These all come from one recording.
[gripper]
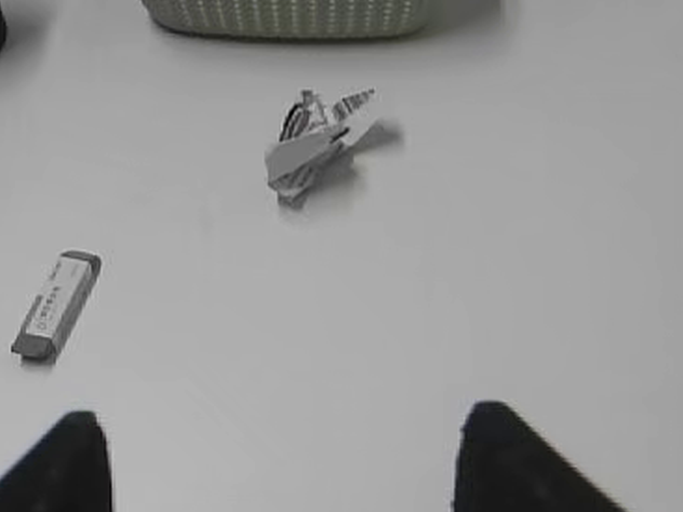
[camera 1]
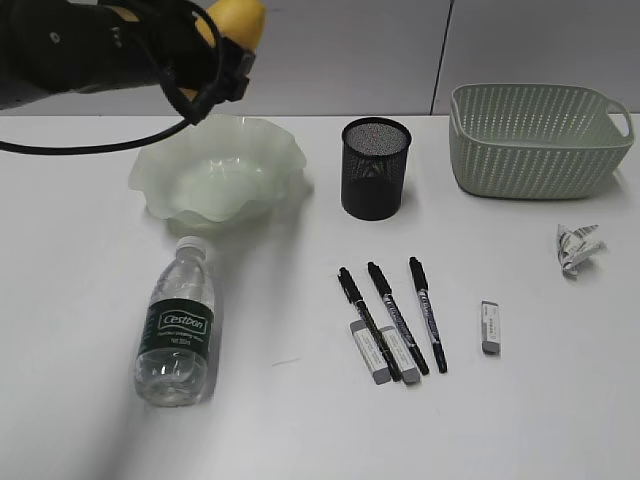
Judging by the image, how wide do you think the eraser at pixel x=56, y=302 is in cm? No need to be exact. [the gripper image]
Approx. 2 cm.
